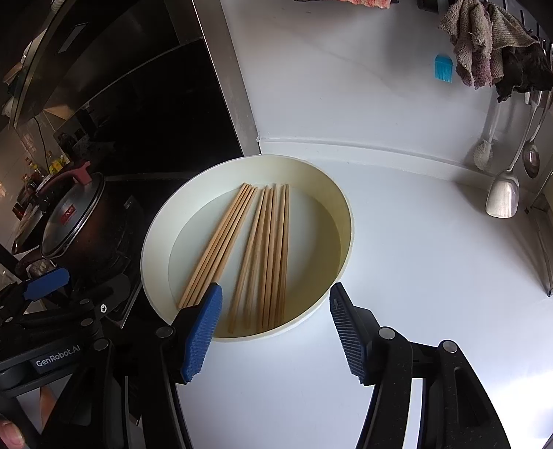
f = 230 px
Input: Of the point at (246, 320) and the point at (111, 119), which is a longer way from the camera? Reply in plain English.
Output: The point at (111, 119) is the farther one.
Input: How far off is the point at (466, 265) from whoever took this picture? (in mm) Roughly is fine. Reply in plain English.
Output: That's 257 millimeters.
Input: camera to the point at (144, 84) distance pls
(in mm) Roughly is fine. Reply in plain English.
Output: It's roughly 324 millimeters from the lens.
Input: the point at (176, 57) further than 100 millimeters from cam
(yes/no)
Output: Yes
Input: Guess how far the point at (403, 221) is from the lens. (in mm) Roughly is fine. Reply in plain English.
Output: Close to 328 millimeters.
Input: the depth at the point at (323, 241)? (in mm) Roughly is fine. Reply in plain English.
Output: That's 305 millimeters.
